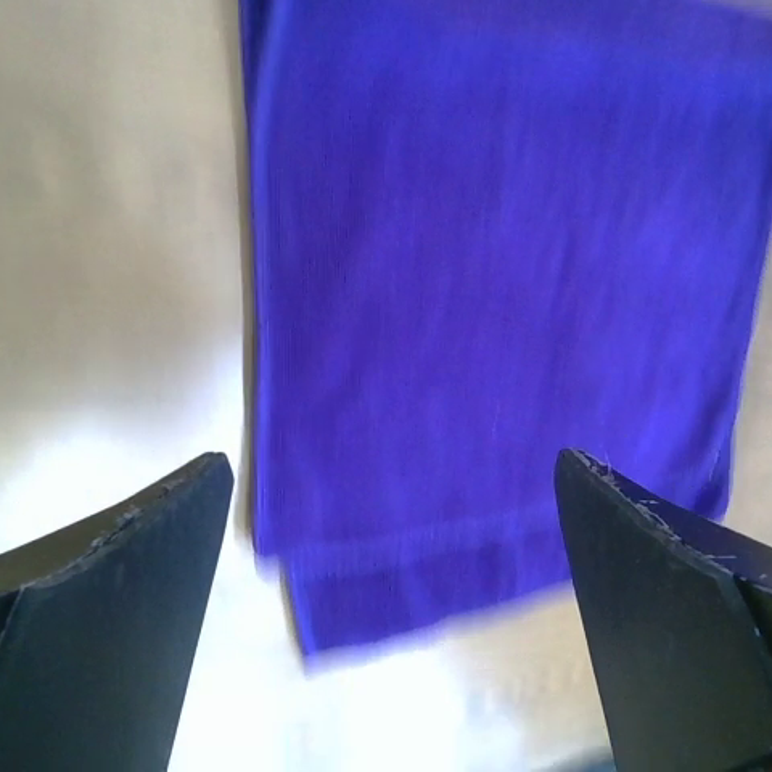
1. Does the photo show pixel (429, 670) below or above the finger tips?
below
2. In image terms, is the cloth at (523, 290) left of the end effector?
no
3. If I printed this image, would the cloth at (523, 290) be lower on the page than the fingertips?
no
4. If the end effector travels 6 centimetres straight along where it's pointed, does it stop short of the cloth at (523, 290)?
yes
